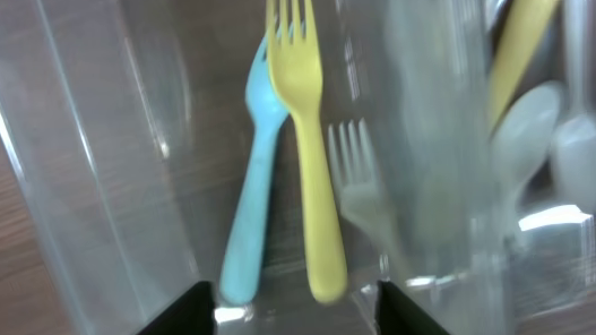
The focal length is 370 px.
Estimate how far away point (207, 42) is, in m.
0.195
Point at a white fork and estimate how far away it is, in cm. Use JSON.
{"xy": [363, 202], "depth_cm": 21.2}
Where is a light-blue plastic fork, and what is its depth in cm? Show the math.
Position in the image: (241, 266)
Edge pixels: (239, 303), (269, 79)
Apparent span = √((269 − 239)² + (303 − 79)²) = 226 px
Actual span ≈ 13.1 cm
Distance = focal length × actual span / apparent span = 370 × 13.1 / 226 = 21.4 cm
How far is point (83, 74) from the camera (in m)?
0.193
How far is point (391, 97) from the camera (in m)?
0.201
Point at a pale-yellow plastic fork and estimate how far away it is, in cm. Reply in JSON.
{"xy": [293, 53], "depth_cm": 18.7}
